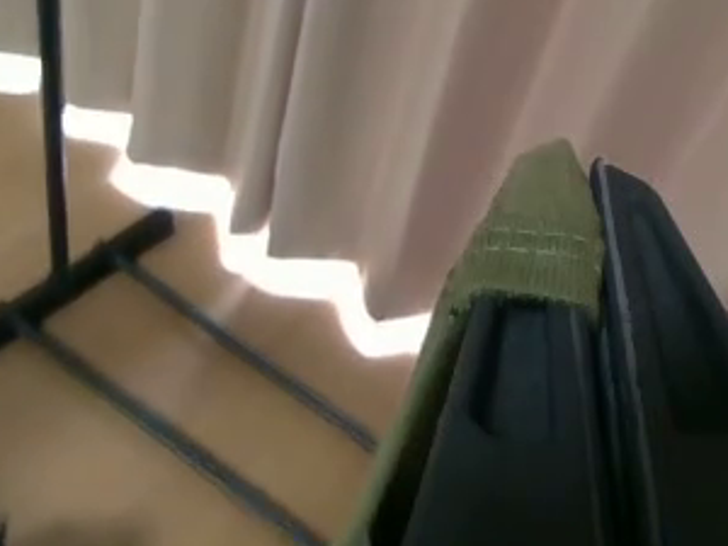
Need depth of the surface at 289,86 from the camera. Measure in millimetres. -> about 1028 millimetres
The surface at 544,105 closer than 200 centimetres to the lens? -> yes
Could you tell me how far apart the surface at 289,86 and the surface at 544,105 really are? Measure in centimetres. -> about 34.0 centimetres
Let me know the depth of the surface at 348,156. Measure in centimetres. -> about 103.7 centimetres
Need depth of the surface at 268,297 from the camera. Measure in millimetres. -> about 1149 millimetres
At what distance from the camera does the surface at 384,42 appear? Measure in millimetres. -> about 898 millimetres
